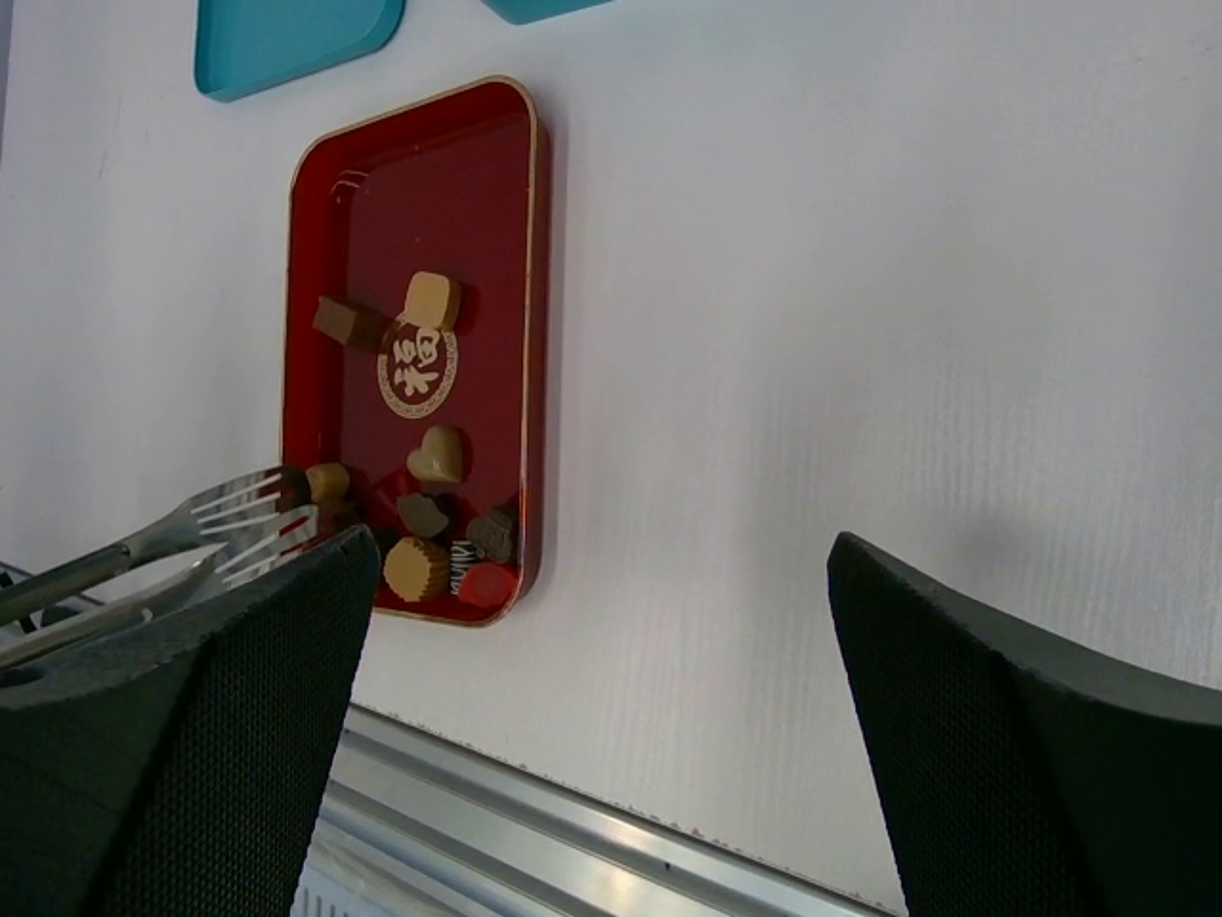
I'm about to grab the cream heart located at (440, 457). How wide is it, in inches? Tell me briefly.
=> Close to 1.0 inches.
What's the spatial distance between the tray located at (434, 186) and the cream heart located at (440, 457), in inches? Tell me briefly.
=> I'd say 5.4 inches.
